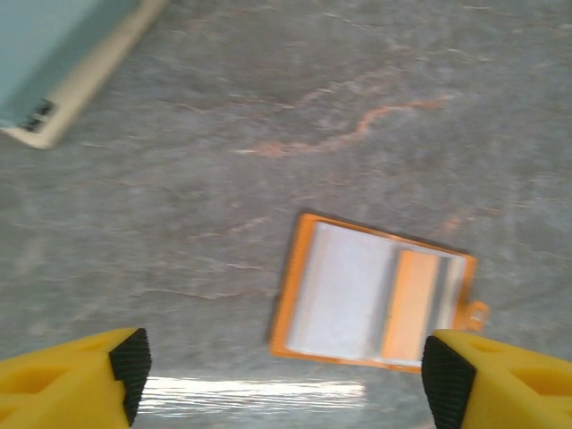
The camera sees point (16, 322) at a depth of 212 millimeters.
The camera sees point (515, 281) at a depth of 313 millimeters.
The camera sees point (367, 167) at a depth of 269 millimeters.
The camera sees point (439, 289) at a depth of 281 millimeters.
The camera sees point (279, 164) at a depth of 250 millimeters.
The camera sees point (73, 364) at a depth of 70 millimeters.
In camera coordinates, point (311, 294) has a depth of 252 millimeters.
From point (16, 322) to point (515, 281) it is 385 millimeters.
